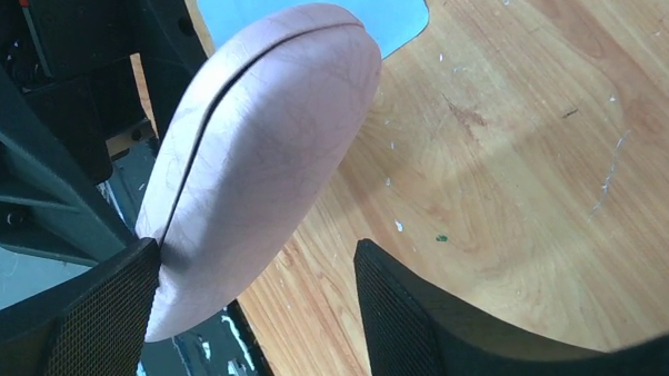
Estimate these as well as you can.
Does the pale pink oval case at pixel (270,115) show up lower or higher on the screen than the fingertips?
higher
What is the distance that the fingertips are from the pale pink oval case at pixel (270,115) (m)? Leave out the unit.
0.051
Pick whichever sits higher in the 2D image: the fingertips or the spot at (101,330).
the fingertips
